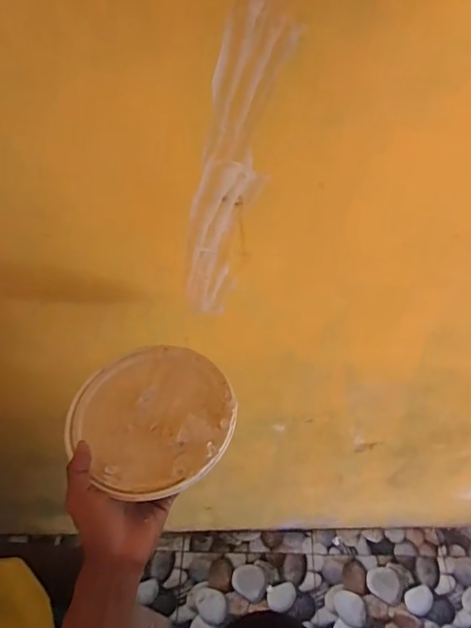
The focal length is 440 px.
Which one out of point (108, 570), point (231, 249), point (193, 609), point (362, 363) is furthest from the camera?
point (193, 609)

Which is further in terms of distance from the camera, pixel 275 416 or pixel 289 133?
pixel 275 416

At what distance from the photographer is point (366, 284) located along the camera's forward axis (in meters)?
0.557

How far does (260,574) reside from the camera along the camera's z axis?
1375mm

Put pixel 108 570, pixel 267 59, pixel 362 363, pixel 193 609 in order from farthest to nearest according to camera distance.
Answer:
1. pixel 193 609
2. pixel 362 363
3. pixel 108 570
4. pixel 267 59

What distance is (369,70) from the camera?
36.0 centimetres

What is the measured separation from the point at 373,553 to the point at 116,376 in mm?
1277

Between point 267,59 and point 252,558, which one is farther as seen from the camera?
point 252,558

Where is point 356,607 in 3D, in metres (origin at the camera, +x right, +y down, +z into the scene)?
(0.354, 0.857, 1.317)

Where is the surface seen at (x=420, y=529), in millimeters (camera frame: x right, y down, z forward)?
(614, 715, 1487)

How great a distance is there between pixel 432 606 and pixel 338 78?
1536 millimetres

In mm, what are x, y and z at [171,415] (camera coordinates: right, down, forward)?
(-70, 112, 494)

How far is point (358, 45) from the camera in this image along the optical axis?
0.345m

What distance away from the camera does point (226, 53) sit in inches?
13.73

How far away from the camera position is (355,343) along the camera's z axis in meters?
0.657

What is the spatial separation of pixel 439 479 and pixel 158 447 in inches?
37.95

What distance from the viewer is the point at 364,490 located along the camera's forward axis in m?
1.167

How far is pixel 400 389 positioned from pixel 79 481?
1.774 feet

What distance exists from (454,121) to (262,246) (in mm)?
227

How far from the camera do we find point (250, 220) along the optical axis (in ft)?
1.581

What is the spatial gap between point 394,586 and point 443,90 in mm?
1464

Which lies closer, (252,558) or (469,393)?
(469,393)

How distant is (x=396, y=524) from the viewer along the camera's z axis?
1451 millimetres
